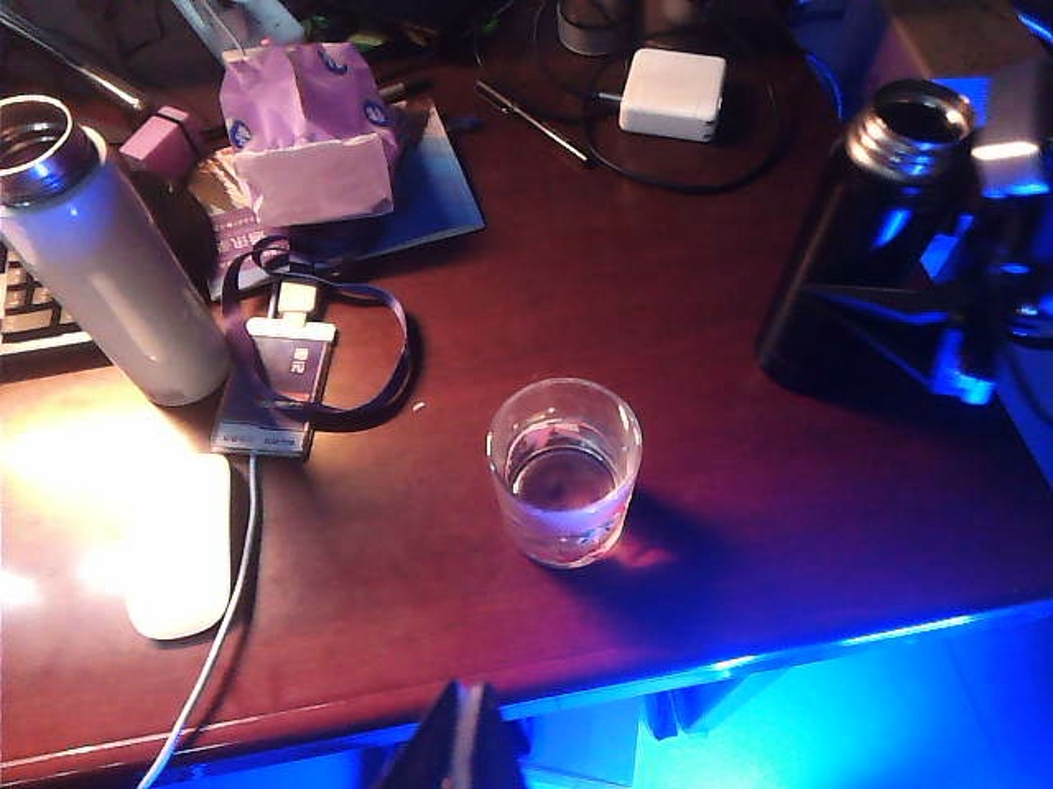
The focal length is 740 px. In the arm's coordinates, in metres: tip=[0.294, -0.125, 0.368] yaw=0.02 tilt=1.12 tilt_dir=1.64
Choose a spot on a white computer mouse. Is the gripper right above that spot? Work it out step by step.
White computer mouse: pixel (178, 553)
Spot straight below the gripper: below the image
Error right in the image: about -0.229 m
Error up in the image: about 0.149 m
Image right, in the arm's axes = (cos(yaw), sin(yaw)) = (cos(0.02), sin(0.02)) = (1.000, 0.020)
Image up, in the arm's axes = (-sin(yaw), cos(yaw)) = (-0.020, 1.000)
Move = error right * image right + error up * image up = -0.229 * (1.000, 0.020) + 0.149 * (-0.020, 1.000) = (-0.232, 0.144) m
New position = tip + move = (0.294, -0.125) + (-0.232, 0.144) = (0.062, 0.019) m
Length of the move = sqrt((-0.232)^2 + 0.144^2) = 0.273 m
Lined up (within 0.02 m)? 0.273 >= 0.02, so no
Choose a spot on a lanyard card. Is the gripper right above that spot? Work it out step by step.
Lanyard card: pixel (277, 382)
Spot straight below the gripper: below the image
Error right in the image: about -0.196 m
Error up in the image: about 0.269 m
Image right, in the arm's axes = (cos(yaw), sin(yaw)) = (cos(0.02), sin(0.02)) = (1.000, 0.020)
Image up, in the arm's axes = (-sin(yaw), cos(yaw)) = (-0.020, 1.000)
Move = error right * image right + error up * image up = -0.196 * (1.000, 0.020) + 0.269 * (-0.020, 1.000) = (-0.201, 0.265) m
New position = tip + move = (0.294, -0.125) + (-0.201, 0.265) = (0.093, 0.140) m
Length of the move = sqrt((-0.201)^2 + 0.265^2) = 0.333 m
Lined up (within 0.02 m)? 0.333 >= 0.02, so no
